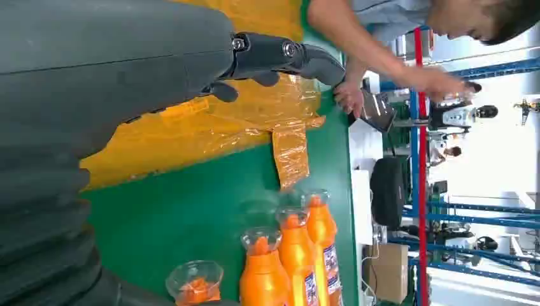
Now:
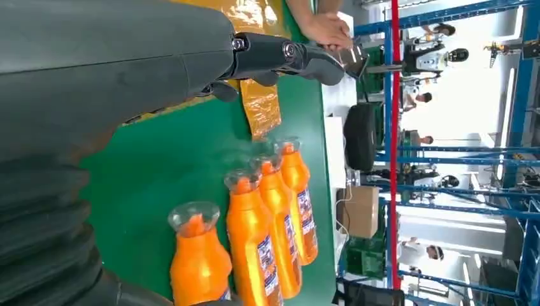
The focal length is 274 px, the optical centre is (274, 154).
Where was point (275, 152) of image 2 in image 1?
[302, 204]
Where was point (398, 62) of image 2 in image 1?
[425, 118]
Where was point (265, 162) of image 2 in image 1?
[291, 216]
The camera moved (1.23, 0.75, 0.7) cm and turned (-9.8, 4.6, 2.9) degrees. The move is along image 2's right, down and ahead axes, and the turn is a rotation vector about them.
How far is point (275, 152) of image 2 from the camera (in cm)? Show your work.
Same point in image 1: (302, 204)
Lens distortion: small
Without the rotation = (302, 204) rotated by (9.8, -4.6, -2.9) degrees = (281, 156)
Shift in x = 281 - 275 = 6 px, too small to triangulate
Depth ~ 58.2 cm
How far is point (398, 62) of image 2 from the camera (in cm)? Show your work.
Same point in image 1: (425, 118)
Lens distortion: small
Without the rotation = (425, 118) rotated by (9.8, -4.6, -2.9) degrees = (400, 64)
Shift in x = 400 - 398 = 2 px, too small to triangulate
Depth ~ 208.9 cm
